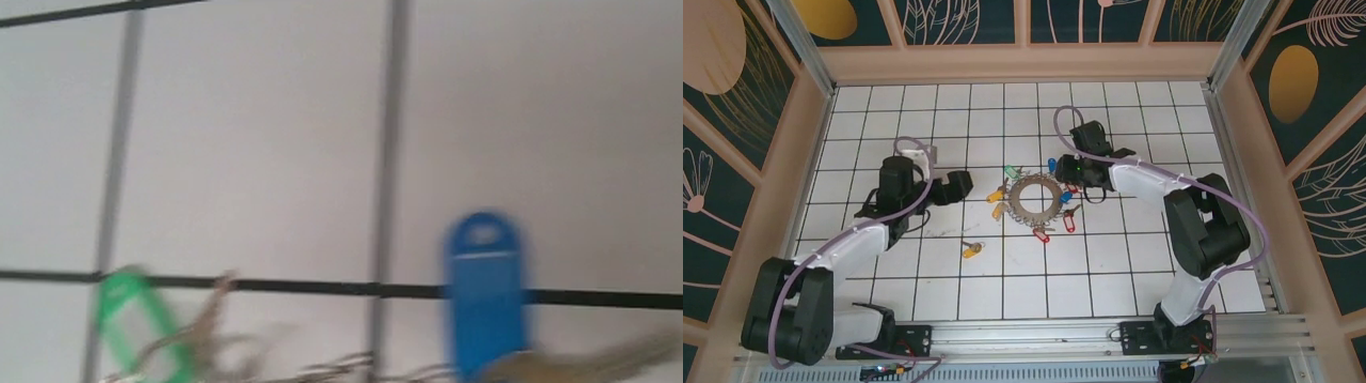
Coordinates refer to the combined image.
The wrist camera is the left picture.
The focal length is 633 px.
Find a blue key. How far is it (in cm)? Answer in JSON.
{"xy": [487, 294], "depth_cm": 17.0}
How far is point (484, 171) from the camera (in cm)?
17.7
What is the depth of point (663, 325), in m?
0.157
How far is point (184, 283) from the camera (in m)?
0.203
